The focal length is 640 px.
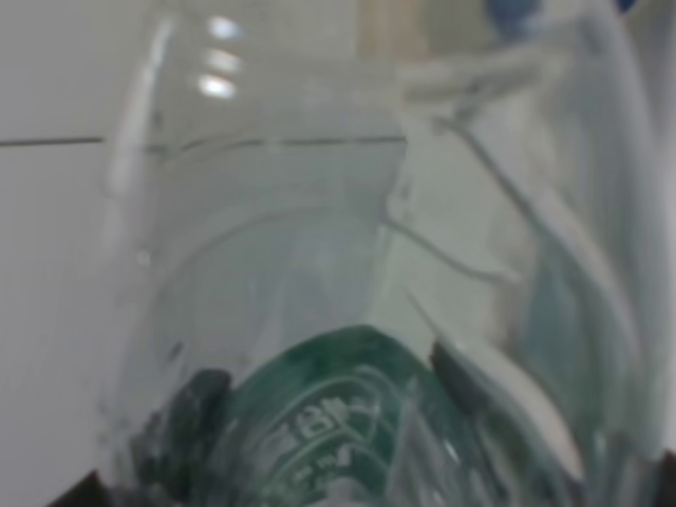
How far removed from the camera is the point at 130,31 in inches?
14.29

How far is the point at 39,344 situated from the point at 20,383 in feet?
0.073

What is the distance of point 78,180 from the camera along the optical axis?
1.163 ft

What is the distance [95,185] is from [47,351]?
0.093 meters

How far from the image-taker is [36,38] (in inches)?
13.49

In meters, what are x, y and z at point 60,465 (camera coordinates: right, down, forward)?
(-0.144, 0.112, 0.338)

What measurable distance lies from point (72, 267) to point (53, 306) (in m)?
0.023

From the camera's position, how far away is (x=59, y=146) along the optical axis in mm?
352

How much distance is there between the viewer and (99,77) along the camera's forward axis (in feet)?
1.172

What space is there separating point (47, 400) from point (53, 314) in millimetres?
45

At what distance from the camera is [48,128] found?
0.350 metres

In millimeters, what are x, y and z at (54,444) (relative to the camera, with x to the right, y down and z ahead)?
(-147, 101, 337)

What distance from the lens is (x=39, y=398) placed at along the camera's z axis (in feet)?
1.111

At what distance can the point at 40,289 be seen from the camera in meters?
0.343
